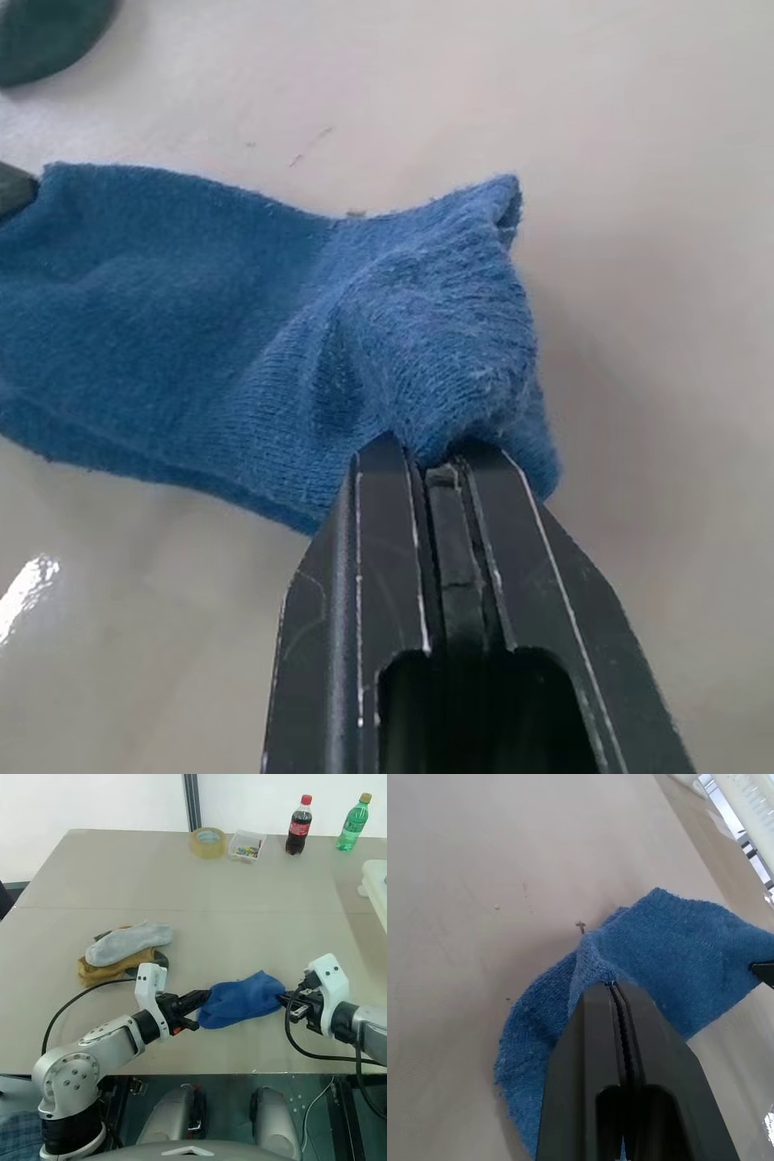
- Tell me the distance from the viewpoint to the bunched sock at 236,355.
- 146 millimetres
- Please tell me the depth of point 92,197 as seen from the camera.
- 161 millimetres
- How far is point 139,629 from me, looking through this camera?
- 154 millimetres
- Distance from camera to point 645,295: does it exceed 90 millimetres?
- yes
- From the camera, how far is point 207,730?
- 141 millimetres
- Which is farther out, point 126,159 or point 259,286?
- point 126,159
